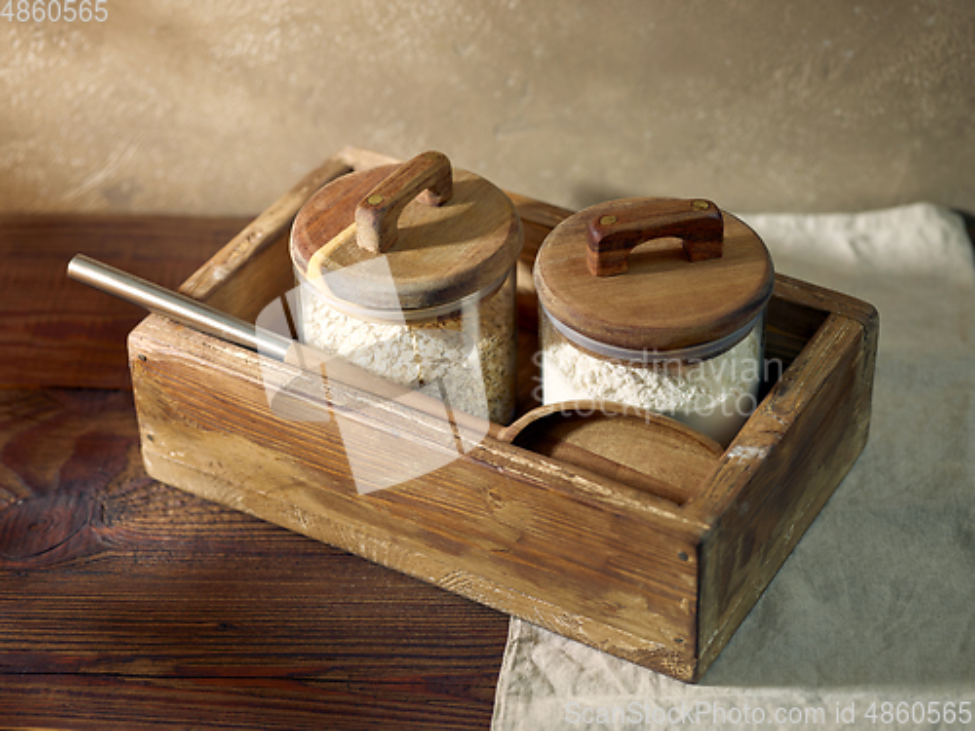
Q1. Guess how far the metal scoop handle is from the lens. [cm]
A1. 84.9 cm.

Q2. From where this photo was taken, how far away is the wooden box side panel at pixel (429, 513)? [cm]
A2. 83.0 cm.

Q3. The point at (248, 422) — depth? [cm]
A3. 85.3 cm.

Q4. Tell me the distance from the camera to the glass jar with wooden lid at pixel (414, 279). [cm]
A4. 80.2 cm.

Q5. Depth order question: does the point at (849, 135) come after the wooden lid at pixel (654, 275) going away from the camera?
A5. Yes.

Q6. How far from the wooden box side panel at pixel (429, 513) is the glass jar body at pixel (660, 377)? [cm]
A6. 12.5 cm.

